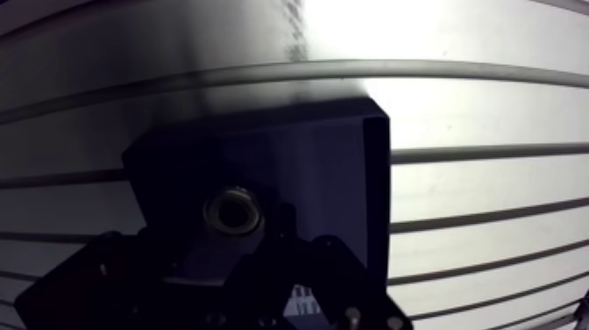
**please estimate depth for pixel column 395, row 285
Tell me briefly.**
The distance between the lens and pixel column 395, row 285 is 23 cm.

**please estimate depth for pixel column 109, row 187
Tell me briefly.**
The distance between the lens and pixel column 109, row 187 is 19 cm.

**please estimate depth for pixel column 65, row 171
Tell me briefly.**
The distance between the lens and pixel column 65, row 171 is 18 cm.

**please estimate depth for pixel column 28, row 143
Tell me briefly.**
The distance between the lens and pixel column 28, row 143 is 17 cm.

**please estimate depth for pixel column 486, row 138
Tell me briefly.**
The distance between the lens and pixel column 486, row 138 is 17 cm.

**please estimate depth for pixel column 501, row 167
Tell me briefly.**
The distance between the lens and pixel column 501, row 167 is 18 cm.

